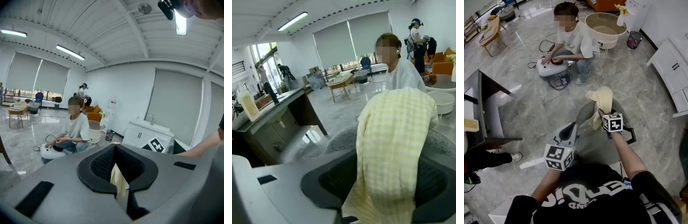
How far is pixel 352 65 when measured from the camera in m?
4.28

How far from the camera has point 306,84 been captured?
541.6 centimetres

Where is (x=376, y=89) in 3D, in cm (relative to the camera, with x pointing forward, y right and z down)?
(240.8, 80.6, -58.5)

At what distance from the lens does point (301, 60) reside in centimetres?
483.3

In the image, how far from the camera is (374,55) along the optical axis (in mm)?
3702

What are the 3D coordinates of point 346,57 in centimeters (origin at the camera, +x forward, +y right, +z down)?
(415.8, -2.1, -237.5)

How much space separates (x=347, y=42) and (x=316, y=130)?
3796 millimetres

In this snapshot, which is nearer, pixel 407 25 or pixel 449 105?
pixel 449 105

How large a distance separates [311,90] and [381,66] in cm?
344.6

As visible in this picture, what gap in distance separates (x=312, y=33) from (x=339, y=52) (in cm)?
154.3

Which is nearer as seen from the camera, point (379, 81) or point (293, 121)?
point (293, 121)

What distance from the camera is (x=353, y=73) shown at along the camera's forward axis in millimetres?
3719

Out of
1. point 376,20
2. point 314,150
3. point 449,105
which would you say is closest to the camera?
point 449,105

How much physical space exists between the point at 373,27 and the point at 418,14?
1810mm

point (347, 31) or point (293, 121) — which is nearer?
point (293, 121)

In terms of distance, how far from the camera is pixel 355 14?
2.99 m

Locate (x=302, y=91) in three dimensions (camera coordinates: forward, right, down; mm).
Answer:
(1238, -501, -229)

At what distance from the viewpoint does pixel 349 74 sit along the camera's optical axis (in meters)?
2.68

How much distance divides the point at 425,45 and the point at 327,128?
2.59 meters

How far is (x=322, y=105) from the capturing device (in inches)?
109.90

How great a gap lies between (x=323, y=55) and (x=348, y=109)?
3.64 m

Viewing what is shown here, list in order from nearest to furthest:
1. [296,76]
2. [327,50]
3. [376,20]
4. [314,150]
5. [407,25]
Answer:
[314,150] < [407,25] < [376,20] < [327,50] < [296,76]

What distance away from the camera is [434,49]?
4.252 ft
